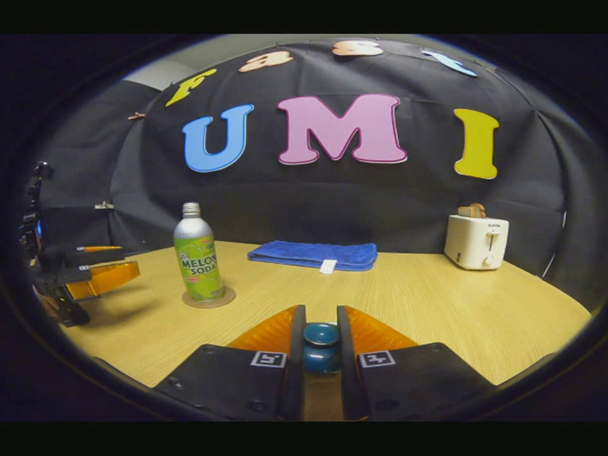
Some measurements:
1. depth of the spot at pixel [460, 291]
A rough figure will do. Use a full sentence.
The depth of the spot at pixel [460, 291] is 25 cm.
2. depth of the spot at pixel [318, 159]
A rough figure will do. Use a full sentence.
The depth of the spot at pixel [318, 159] is 52 cm.
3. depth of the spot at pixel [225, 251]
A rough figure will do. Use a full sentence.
The depth of the spot at pixel [225, 251] is 59 cm.
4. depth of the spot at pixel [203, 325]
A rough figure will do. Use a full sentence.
The depth of the spot at pixel [203, 325] is 20 cm.
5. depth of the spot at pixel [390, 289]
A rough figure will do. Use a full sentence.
The depth of the spot at pixel [390, 289] is 31 cm.
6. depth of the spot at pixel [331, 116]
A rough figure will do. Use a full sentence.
The depth of the spot at pixel [331, 116] is 46 cm.
